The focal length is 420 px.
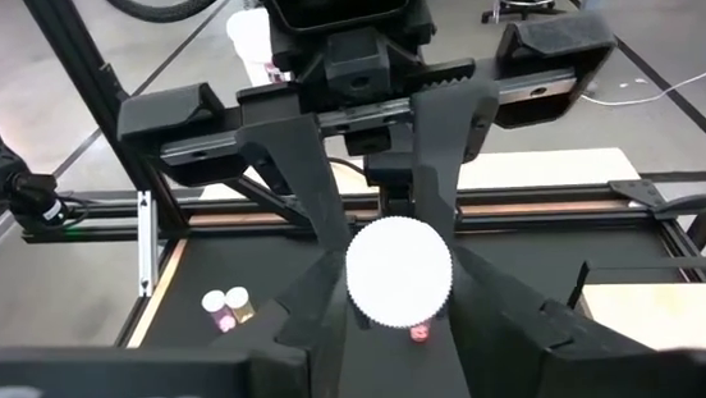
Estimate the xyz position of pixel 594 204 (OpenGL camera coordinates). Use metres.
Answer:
(0.358, -0.007, -0.611)

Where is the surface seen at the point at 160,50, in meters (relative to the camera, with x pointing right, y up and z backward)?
(-1.610, 1.241, -3.423)

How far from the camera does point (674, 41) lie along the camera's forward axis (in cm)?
274.7

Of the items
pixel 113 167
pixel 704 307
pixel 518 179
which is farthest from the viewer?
pixel 113 167

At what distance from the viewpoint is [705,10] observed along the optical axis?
3049 mm

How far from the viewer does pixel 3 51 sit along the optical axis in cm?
388.5

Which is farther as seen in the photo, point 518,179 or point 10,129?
point 10,129

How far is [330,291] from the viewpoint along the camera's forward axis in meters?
0.078

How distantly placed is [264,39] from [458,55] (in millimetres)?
1458

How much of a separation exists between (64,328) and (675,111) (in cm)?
305.5

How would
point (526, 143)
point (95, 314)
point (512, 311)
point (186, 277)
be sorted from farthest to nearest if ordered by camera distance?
point (526, 143) → point (95, 314) → point (186, 277) → point (512, 311)

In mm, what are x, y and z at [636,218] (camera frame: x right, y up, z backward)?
(400, -27, -579)

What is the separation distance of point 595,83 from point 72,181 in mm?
3028

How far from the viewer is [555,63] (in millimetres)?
154

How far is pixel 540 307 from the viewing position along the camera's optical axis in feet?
0.233

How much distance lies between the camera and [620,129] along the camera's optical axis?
2113 millimetres

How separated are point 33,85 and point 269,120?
13.430 ft

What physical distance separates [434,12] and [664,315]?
3.732 meters

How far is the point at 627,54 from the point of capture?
2689 mm

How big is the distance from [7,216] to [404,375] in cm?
244.5

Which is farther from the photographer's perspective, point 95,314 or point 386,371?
point 95,314

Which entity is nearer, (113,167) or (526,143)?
(526,143)

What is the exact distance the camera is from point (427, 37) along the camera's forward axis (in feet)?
0.503
